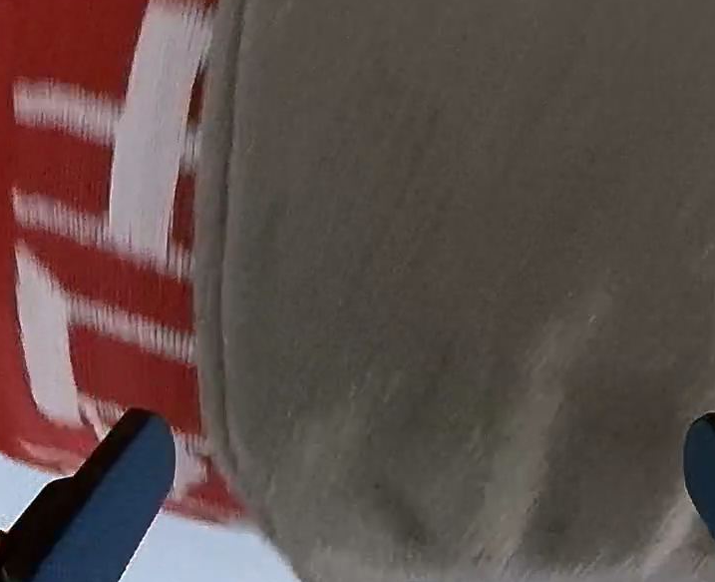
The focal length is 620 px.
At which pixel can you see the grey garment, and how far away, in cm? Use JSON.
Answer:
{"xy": [621, 106], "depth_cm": 10.2}

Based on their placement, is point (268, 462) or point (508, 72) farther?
point (268, 462)

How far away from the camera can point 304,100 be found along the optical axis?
0.111m

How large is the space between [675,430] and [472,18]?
0.099 meters

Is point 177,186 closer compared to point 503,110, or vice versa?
point 503,110

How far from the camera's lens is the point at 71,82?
0.130 m

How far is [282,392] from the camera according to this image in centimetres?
13.4

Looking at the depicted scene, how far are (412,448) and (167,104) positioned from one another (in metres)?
0.094

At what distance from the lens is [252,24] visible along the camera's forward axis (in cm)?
10.9

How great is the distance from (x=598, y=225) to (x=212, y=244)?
3.07 inches

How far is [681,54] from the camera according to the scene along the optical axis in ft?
0.314

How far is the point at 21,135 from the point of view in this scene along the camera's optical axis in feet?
0.450

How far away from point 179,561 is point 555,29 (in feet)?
3.111

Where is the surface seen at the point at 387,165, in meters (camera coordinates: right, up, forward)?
(0.005, 0.023, 0.111)

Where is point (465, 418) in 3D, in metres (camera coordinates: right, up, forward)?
(0.023, -0.028, 0.128)

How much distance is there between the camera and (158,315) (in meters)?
0.148

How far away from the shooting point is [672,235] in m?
0.109

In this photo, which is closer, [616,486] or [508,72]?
[508,72]
